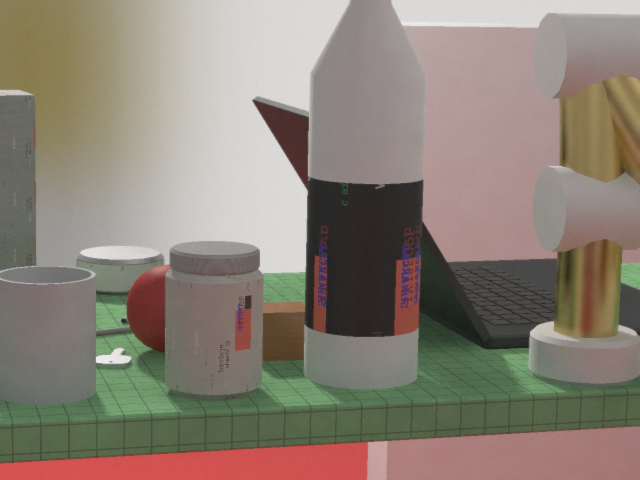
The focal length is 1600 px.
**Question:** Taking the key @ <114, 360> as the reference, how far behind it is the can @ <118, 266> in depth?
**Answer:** ~0.26 meters.

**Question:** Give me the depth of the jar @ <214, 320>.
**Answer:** ~1.14 meters.

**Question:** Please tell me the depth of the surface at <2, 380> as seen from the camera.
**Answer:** ~1.14 meters.

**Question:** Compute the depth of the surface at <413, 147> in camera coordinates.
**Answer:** ~1.18 meters.

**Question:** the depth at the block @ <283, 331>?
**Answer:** ~1.28 meters.

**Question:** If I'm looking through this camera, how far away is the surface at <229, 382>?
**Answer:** ~1.15 meters.

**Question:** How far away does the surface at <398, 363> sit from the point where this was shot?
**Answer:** ~1.20 meters.

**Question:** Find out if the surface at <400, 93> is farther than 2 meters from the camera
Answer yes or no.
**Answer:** No.

